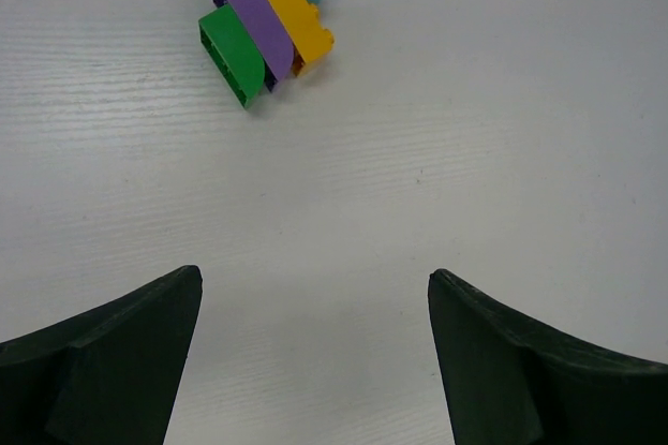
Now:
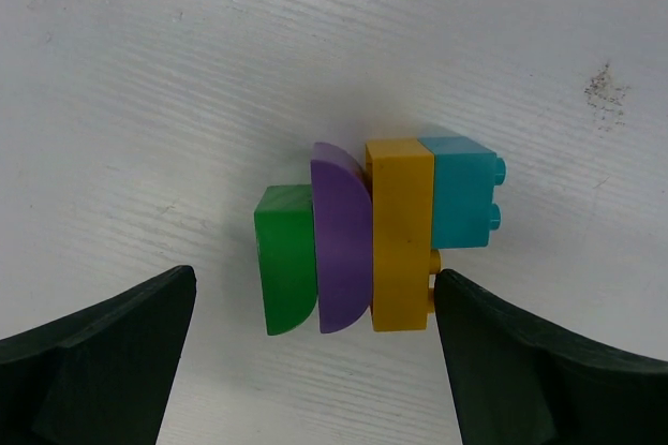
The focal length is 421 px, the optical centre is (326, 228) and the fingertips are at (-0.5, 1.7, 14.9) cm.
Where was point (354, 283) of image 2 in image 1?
[277, 34]
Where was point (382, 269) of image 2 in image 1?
[286, 19]
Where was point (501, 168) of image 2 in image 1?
out of view
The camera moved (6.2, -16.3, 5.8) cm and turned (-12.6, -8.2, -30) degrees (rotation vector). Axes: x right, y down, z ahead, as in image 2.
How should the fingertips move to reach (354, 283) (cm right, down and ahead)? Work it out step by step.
Match in image 1: (277, 34)
Lens distortion: small
Without the rotation = (277, 34) rotated by (12.6, 8.2, 30) degrees = (478, -74)
Parallax in y = -74 − 283 = -357 px
Pixels from centre = -74 − 228 = -302 px
Depth = (focal length × move down − pixels from centre × move ahead) ÷ parallax = (421 × (-16.3) − (-302) × 5.8) ÷ (-357) = (-6862.3 − (-1751.6)) ÷ (-357) = -5110.7 ÷ (-357) = 14.3 cm
Right of the camera = (x − centre x) × depth ÷ focal length = (354 − 326) × 14.3 ÷ 421 = 1.0 cm
Down from the camera = (y − centre y) × depth ÷ focal length = (283 − 228) × 14.3 ÷ 421 = 1.9 cm
Offset = (right, down, depth) − fingertips = (1.0, 1.9, 14.3) − (-0.5, 1.7, 14.9) = (1.5, 0.2, -0.6) cm
Between the fingers? yes
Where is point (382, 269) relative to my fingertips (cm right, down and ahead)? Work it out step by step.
Match in image 1: (286, 19)
Lens distortion: small
Without the rotation = (286, 19) rotated by (12.6, 8.2, 30) degrees = (497, -87)
Parallax in y = -87 − 269 = -356 px
Pixels from centre = -87 − 228 = -315 px
Depth = (focal length × move down − pixels from centre × move ahead) ÷ parallax = (421 × (-16.3) − (-315) × 5.8) ÷ (-356) = (-6862.3 − (-1827)) ÷ (-356) = -5035.3 ÷ (-356) = 14.1 cm
Right of the camera = (x − centre x) × depth ÷ focal length = (382 − 326) × 14.1 ÷ 421 = 1.9 cm
Down from the camera = (y − centre y) × depth ÷ focal length = (269 − 228) × 14.1 ÷ 421 = 1.4 cm
Offset = (right, down, depth) − fingertips = (1.9, 1.4, 14.1) − (-0.5, 1.7, 14.9) = (2.4, -0.3, -0.8) cm
Between the fingers? maybe
